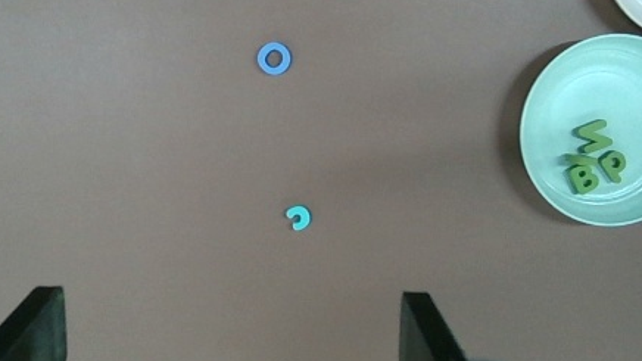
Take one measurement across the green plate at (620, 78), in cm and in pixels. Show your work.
Real size ≈ 19.9 cm
Edges: (614, 34), (614, 226)
Apparent size = 226 − 34 = 192 px
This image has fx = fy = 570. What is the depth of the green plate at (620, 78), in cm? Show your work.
Distance = focal length × real size ÷ apparent size = 570 × 19.9 ÷ 192 = 59.1 cm
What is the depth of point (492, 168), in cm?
60.5
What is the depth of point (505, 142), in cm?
60.4
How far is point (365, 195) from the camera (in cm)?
60.2
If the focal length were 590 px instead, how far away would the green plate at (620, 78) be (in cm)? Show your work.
Distance = focal length × real size ÷ apparent size = 590 × 19.9 ÷ 192 = 61.2 cm
